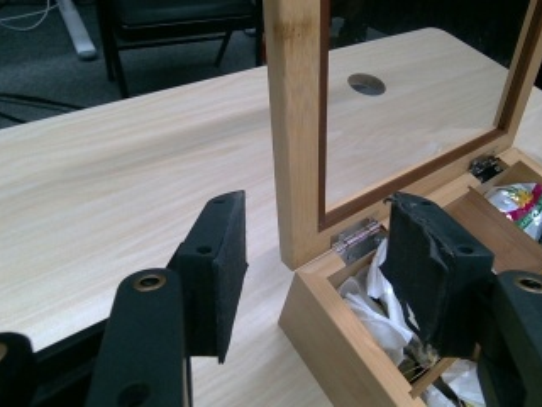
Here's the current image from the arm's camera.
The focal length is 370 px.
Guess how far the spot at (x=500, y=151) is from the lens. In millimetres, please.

285

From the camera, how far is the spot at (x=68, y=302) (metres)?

0.250

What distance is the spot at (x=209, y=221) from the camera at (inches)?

3.7

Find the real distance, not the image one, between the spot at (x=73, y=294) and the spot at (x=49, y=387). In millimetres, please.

212

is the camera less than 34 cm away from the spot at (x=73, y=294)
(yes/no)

yes

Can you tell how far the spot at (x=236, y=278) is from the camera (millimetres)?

97

